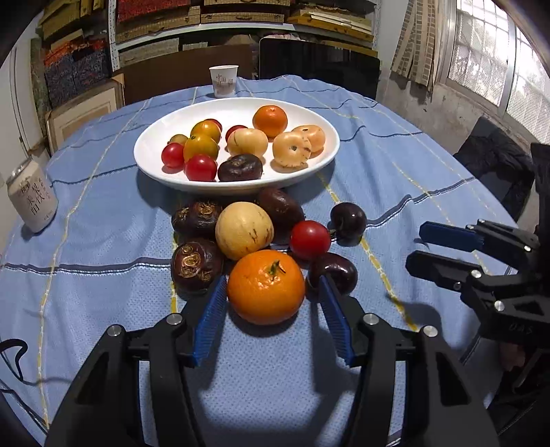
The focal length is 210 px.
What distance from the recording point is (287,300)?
0.106 metres

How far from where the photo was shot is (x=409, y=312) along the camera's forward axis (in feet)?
0.408

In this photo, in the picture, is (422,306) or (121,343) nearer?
(121,343)

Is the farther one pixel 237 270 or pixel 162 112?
pixel 162 112

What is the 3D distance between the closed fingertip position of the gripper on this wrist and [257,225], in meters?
0.037

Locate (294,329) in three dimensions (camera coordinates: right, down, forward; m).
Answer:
(0.014, 0.065, 0.123)

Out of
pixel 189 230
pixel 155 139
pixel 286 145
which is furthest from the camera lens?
pixel 155 139

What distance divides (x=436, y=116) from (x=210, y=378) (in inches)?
67.66

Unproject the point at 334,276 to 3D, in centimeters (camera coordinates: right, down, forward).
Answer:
(3.8, 3.0, 12.2)

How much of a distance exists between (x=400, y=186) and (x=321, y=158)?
113mm

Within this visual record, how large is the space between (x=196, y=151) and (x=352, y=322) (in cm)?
19.5

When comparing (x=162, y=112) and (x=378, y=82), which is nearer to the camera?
(x=162, y=112)

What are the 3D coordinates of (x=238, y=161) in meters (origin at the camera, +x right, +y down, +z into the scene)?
(-0.031, -0.060, 0.187)

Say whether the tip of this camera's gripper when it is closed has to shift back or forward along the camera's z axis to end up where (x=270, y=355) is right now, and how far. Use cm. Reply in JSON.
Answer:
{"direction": "back", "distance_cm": 2.0}

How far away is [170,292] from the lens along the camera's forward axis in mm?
134

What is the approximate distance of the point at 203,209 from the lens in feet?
0.525

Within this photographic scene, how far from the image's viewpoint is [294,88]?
51.2cm

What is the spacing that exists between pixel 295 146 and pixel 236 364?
0.646ft

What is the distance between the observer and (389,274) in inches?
5.84

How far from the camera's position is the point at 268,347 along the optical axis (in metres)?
0.114

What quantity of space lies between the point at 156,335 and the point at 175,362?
17 mm

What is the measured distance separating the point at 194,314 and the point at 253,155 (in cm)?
15.5

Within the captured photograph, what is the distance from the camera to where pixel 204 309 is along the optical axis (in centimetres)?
8.4

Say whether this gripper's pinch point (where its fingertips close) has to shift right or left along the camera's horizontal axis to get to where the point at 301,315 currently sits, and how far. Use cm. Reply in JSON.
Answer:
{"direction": "right", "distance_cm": 2.0}

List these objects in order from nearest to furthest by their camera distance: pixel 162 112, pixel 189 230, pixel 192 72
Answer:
pixel 189 230 < pixel 162 112 < pixel 192 72

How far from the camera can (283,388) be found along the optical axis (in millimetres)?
96

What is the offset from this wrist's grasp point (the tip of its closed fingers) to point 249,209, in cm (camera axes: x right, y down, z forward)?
(-1.5, -4.6, 0.7)
